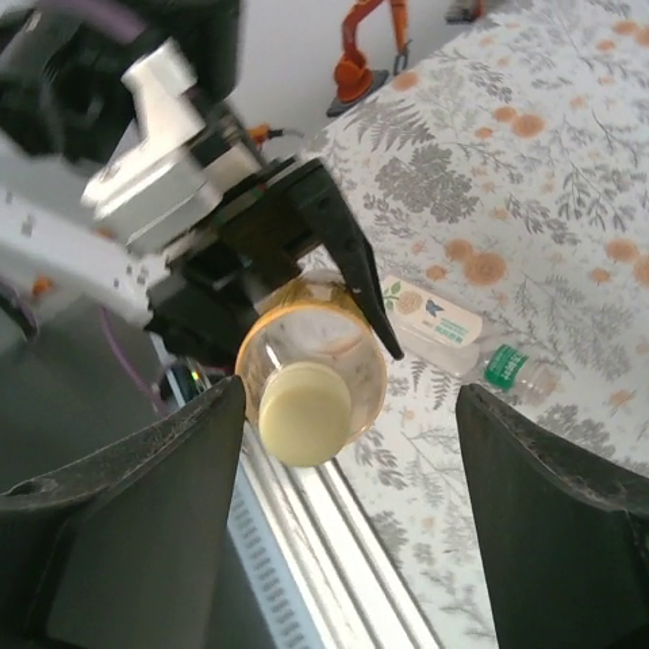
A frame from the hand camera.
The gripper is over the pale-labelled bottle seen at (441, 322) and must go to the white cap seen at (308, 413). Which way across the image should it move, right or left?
left

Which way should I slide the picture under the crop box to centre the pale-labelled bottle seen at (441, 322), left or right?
left

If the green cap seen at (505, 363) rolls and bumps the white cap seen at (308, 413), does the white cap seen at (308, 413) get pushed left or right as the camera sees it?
left

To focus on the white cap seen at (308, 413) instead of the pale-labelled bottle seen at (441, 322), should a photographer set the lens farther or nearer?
nearer

